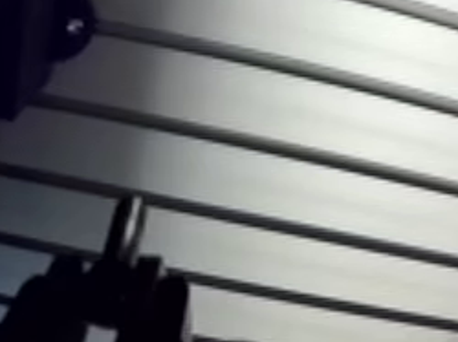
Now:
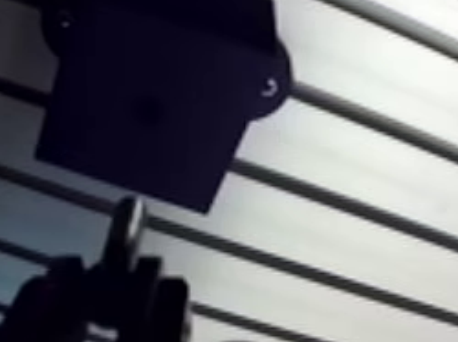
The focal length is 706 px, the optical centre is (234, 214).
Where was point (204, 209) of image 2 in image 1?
[16, 119]
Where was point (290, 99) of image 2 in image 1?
[107, 39]
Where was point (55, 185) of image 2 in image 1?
out of view
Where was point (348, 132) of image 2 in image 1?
[165, 59]
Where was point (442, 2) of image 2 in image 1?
out of view
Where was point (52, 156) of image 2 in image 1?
out of view
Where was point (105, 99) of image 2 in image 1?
out of view
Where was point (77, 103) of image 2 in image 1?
out of view
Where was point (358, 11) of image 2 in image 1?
out of view
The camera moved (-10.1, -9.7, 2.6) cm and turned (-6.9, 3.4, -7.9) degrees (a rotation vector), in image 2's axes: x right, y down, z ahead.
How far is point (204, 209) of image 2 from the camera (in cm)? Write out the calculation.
In image 1: (16, 119)
Lens distortion: too large to triangulate
Depth ≈ 28.4 cm
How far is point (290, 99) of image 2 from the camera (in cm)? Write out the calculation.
In image 1: (107, 39)
Lens distortion: too large to triangulate
Depth ≈ 33.2 cm
